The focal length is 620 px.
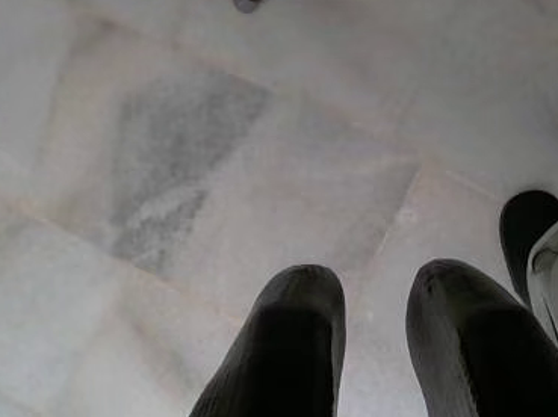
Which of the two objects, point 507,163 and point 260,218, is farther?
point 260,218

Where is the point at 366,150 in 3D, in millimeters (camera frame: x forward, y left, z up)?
(665, -96, 62)

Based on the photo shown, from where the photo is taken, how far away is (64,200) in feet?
2.60

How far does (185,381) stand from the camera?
0.73m

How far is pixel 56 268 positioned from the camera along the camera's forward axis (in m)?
0.79

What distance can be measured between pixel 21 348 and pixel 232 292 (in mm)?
305

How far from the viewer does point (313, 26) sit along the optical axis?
2.249 feet

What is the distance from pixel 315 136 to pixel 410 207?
13.1 cm

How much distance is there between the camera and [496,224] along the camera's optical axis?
2.036 feet

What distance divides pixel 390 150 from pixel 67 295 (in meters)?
0.44

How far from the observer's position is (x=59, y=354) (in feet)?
2.60

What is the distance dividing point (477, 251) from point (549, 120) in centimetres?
15.2

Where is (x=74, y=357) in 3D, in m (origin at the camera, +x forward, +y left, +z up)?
(0.785, 0.255, -0.188)

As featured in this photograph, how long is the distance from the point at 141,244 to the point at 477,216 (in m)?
0.39

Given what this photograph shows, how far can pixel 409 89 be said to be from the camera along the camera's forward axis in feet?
2.13

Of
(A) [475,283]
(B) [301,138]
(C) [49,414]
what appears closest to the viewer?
(A) [475,283]

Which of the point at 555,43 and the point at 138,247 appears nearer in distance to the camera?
the point at 555,43

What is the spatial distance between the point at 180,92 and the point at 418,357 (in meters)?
0.67

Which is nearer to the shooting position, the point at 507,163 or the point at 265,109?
the point at 507,163

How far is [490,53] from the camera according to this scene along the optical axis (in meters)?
0.63

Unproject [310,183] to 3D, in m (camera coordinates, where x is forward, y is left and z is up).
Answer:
(0.685, -0.037, 0.027)

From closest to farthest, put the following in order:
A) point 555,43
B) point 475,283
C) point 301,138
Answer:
1. point 475,283
2. point 555,43
3. point 301,138

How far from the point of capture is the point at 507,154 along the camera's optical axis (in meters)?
0.62
